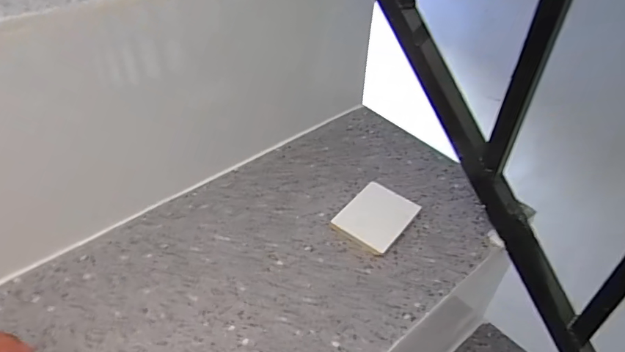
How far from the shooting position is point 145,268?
436mm

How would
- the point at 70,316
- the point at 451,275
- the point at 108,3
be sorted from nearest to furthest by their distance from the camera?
the point at 108,3, the point at 70,316, the point at 451,275

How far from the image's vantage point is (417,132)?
0.740 meters

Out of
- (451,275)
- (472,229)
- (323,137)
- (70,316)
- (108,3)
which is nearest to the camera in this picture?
(108,3)

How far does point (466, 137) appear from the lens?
0.455 meters

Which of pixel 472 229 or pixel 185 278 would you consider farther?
pixel 472 229

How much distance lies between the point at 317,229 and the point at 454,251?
144 mm

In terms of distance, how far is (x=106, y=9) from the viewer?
36.4 cm

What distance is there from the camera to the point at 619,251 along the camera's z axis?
394 millimetres

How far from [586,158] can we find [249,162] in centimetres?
36.6

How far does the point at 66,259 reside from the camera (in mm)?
438

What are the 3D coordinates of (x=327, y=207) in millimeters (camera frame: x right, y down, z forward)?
(17, 35, 508)

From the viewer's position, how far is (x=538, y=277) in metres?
0.467

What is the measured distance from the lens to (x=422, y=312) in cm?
41.6

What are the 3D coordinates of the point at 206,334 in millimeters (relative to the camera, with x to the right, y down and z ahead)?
(-91, 137, 392)

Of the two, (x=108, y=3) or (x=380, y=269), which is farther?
(x=380, y=269)

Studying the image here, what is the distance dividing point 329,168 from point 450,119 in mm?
159

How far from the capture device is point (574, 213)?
1.524ft

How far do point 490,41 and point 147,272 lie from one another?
1.564 ft

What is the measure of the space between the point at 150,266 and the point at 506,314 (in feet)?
1.656

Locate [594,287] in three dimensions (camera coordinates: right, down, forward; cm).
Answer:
(26.4, 10.4, 42.6)

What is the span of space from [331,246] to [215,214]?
0.132 metres

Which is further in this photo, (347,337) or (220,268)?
(220,268)
